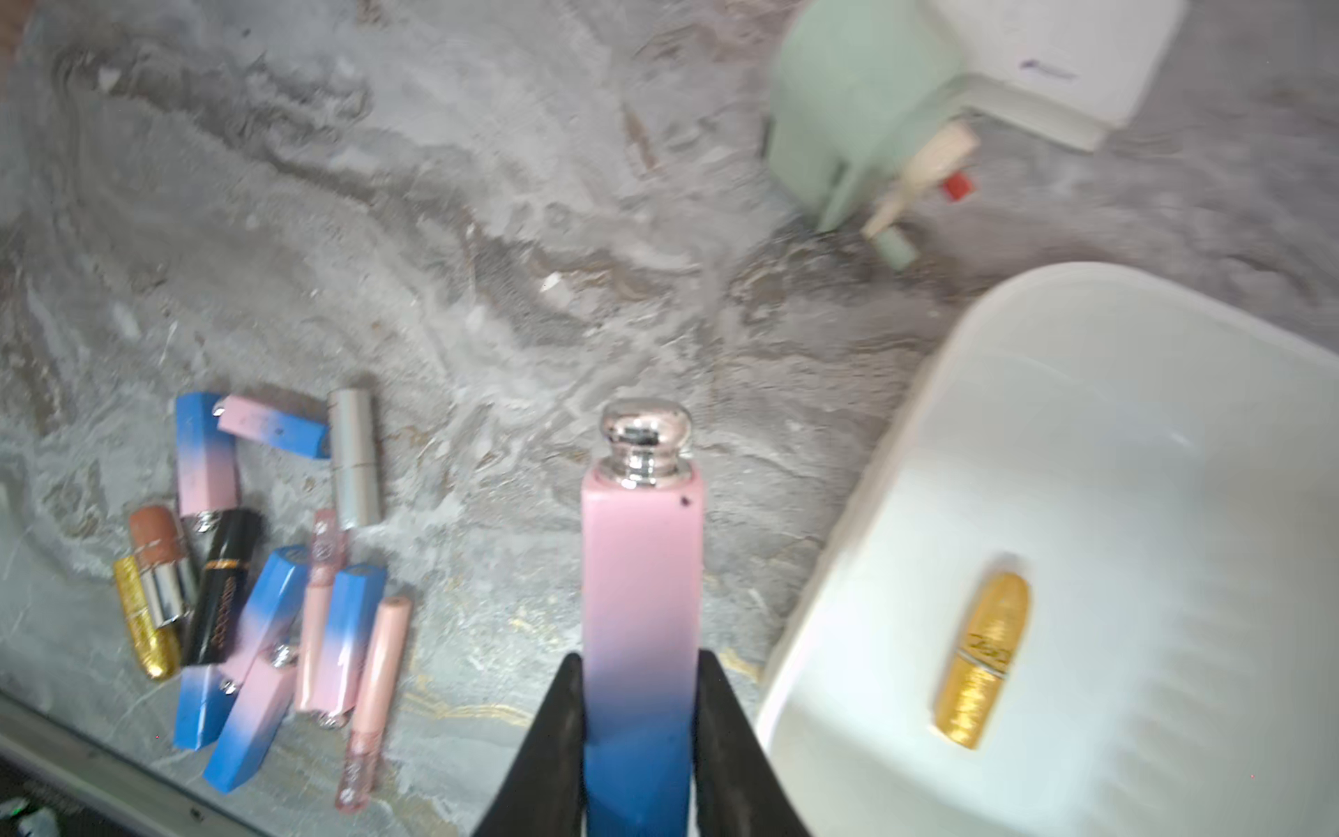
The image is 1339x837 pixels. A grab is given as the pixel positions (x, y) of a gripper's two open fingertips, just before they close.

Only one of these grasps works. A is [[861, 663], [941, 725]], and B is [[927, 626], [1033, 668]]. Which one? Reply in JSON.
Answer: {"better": "B", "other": "finger_hits_object"}

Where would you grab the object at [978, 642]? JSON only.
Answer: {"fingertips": [[935, 623], [1022, 679]]}

